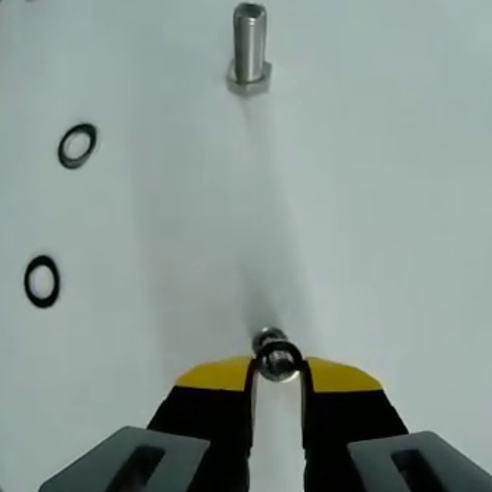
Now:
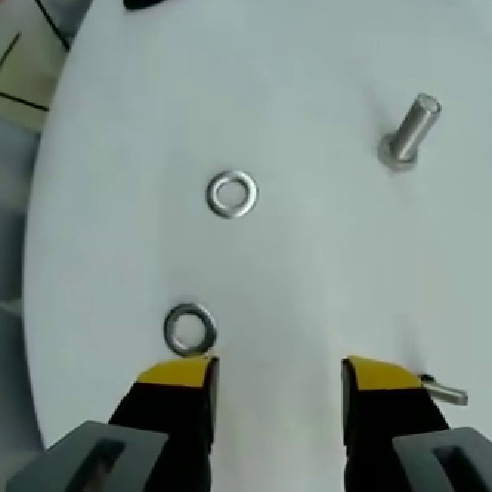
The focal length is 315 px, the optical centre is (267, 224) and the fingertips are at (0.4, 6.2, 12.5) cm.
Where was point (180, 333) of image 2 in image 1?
[39, 287]
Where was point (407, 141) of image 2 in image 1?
[247, 59]
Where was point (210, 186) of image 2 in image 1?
[63, 141]
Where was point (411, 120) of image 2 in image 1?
[239, 35]
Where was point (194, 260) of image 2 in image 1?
[49, 214]
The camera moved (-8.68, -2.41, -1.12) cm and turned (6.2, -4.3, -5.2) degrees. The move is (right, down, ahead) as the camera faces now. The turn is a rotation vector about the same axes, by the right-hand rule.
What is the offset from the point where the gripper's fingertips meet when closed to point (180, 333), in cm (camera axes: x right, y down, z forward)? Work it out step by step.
Same point in image 1: (39, 287)
Lens distortion: too large to triangulate
Depth by eye: about 18.3 cm
Right of the camera: about -5.4 cm
Down from the camera: about 6.8 cm
From the fingertips = (right, down, depth) - fingertips = (-5.4, 6.8, 18.3) - (0.4, 6.2, 12.5) = (-5.8, 0.6, 5.8) cm
Between the fingers? no
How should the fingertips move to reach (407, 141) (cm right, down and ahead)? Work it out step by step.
Same point in image 1: (247, 59)
Lens distortion: too large to triangulate
Depth by eye: about 19.6 cm
Right of the camera: about 9.6 cm
Down from the camera: about -5.7 cm
From the fingertips = (right, down, depth) - fingertips = (9.6, -5.7, 19.6) - (0.4, 6.2, 12.5) = (9.2, -11.9, 7.1) cm
Between the fingers? no
